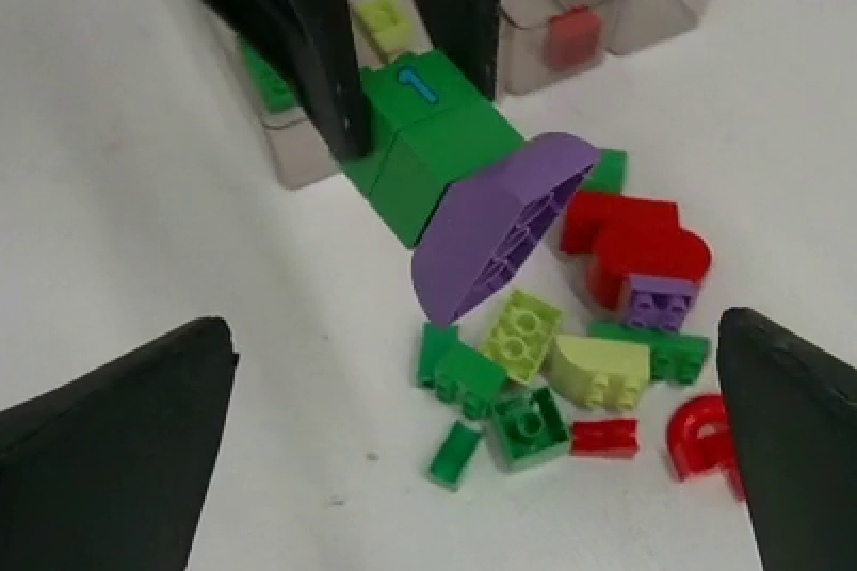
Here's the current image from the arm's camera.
If the arm must approach the purple lego located at (491, 218) from the side without crossing over the green brick located at (676, 354) in the image, should it come from the right or left? left
Is the green brick located at (676, 354) lost if only the left half of the frame is kept? yes
A helper must lay a rope straight from the camera to one object. Which requires the shortest rope, the purple lego located at (491, 218) or the green brick located at (676, 354)? the purple lego
